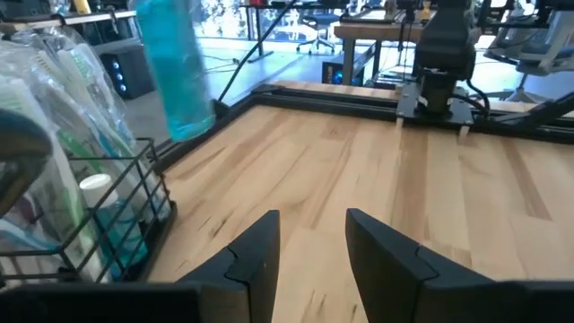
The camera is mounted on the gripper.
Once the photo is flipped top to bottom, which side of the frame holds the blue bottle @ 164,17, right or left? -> left
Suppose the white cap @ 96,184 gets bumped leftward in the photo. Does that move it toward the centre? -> no
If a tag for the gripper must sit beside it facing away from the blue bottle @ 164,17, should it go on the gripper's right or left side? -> right
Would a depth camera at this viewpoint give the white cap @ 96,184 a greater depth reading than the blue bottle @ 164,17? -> yes
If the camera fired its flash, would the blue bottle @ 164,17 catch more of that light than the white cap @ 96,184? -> yes
